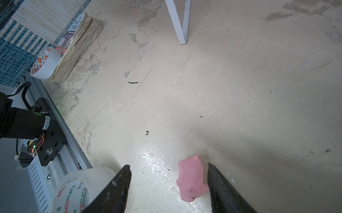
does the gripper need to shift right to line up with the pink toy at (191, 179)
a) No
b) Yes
b
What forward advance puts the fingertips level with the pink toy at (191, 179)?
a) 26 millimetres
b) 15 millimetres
a
